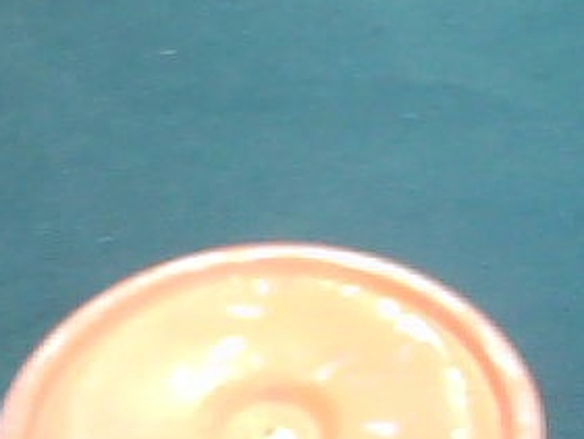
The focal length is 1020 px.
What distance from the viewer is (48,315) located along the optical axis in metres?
0.509

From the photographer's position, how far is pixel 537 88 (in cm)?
64.8

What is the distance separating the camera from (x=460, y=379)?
0.091 m

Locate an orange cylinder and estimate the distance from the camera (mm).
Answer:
(269, 437), 87 mm

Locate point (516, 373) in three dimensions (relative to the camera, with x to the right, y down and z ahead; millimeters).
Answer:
(20, 14, 91)

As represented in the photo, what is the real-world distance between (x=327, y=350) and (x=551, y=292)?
44.9cm

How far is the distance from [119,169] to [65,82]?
9.3 centimetres

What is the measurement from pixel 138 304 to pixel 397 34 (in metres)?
0.612

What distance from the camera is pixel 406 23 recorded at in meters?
0.699

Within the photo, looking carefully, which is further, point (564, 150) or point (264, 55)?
point (264, 55)

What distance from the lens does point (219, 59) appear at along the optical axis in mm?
668

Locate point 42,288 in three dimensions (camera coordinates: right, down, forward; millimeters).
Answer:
(-128, 35, 522)

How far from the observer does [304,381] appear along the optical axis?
0.302 ft

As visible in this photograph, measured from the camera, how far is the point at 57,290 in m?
0.521

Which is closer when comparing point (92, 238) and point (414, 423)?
point (414, 423)

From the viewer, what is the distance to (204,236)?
547 mm

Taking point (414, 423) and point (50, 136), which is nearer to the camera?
point (414, 423)
